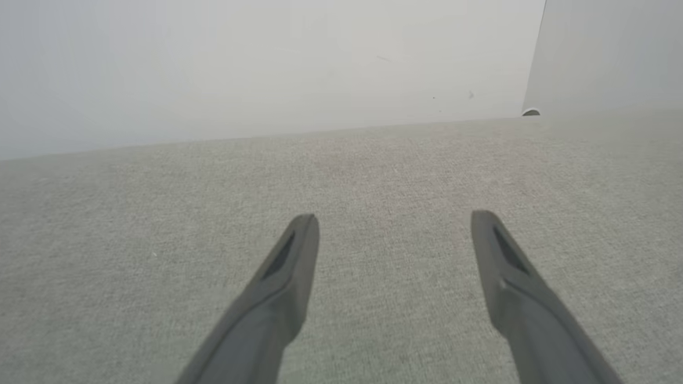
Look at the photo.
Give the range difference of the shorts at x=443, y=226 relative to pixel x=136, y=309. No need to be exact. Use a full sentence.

No shorts in view, so I can't say.

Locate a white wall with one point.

x=214, y=5

